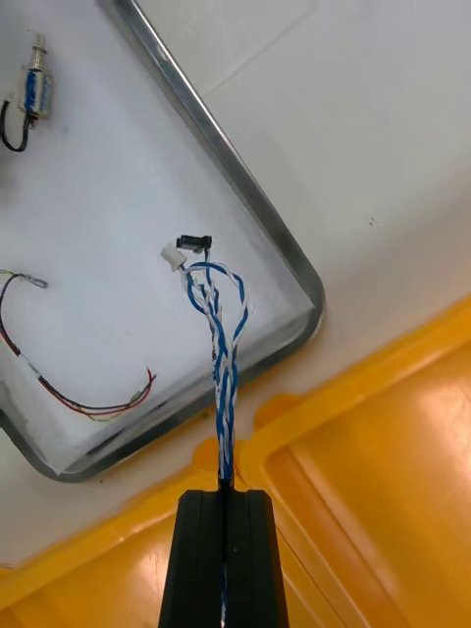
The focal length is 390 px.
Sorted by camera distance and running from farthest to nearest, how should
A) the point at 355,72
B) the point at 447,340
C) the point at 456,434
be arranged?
the point at 456,434
the point at 355,72
the point at 447,340

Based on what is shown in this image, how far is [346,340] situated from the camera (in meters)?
0.28

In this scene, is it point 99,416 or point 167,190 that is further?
point 99,416

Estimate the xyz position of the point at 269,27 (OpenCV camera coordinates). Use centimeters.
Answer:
(2.8, -19.2, 25.8)

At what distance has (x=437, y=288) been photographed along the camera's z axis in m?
0.27

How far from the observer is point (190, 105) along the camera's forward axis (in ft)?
0.86

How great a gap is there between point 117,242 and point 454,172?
24.2cm

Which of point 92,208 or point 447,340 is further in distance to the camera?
point 92,208

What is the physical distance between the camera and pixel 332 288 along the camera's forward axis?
28.0 centimetres

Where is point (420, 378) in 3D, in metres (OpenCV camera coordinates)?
(0.142, 0.047, 0.283)

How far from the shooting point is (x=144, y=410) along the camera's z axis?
29.7cm

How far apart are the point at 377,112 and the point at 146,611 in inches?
17.40

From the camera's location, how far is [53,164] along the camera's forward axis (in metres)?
0.28

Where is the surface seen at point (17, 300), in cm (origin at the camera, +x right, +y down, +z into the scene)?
(-16.5, -1.0, 30.3)

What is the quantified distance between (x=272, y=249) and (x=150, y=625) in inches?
13.51

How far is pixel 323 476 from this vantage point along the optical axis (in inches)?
11.89

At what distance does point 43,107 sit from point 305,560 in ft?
1.17

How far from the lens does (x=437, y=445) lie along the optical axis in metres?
0.29

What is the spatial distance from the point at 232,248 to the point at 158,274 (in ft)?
0.19

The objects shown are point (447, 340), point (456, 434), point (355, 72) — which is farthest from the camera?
point (456, 434)

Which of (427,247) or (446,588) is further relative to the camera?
(446,588)

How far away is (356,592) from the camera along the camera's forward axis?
10.35 inches

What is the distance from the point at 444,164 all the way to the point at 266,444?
0.725 feet
